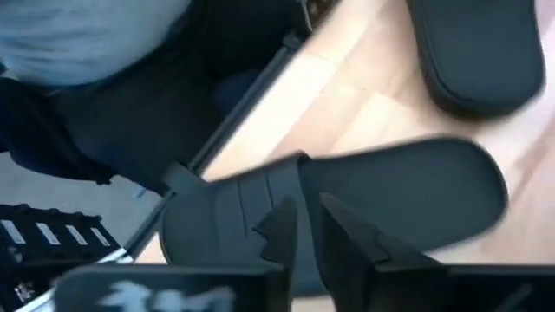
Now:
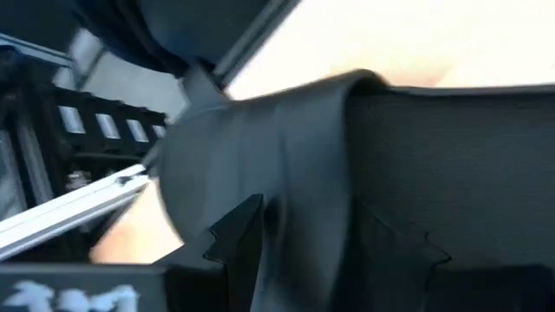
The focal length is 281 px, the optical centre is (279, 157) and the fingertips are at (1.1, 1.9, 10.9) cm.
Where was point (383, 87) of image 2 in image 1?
[307, 160]
